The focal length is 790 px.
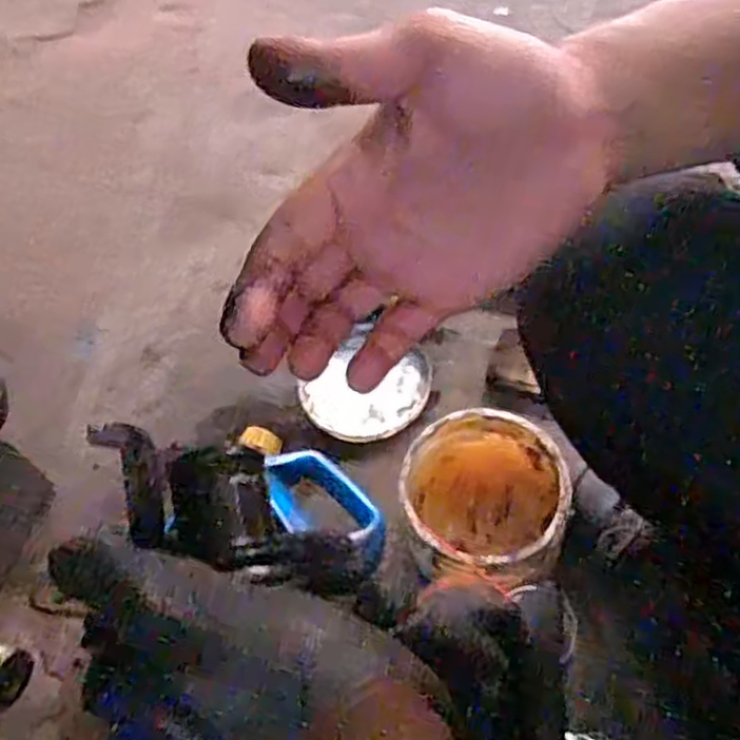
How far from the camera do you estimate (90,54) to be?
1.34 m

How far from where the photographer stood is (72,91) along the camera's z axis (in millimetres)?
1333

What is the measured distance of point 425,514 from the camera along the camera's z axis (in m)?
0.81

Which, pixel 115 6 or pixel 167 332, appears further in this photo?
pixel 115 6

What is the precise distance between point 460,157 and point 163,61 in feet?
3.97

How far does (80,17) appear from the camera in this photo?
146.3 centimetres

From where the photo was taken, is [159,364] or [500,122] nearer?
[500,122]

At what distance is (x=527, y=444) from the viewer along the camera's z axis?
2.551ft

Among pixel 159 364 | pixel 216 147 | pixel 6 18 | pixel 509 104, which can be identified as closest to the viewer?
pixel 509 104

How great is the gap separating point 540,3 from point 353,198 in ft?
3.66

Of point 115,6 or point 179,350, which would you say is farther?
point 115,6

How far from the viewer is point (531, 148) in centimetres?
29.6

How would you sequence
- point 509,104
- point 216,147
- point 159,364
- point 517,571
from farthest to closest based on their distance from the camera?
point 216,147 > point 159,364 > point 517,571 > point 509,104

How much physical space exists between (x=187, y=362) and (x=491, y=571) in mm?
505

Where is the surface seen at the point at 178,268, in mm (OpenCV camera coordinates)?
(-270, -144, 1117)

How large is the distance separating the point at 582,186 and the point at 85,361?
0.83 m

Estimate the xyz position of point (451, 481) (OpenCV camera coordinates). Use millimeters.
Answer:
(84, 114, 813)

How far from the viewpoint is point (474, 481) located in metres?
0.81

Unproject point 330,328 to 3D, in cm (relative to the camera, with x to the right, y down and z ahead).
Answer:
(-1.6, -1.6, 31.2)

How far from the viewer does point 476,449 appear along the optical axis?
2.634ft

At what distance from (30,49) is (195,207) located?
45.0 centimetres

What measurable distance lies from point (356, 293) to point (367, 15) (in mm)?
1387

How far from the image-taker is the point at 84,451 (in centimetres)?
92.3
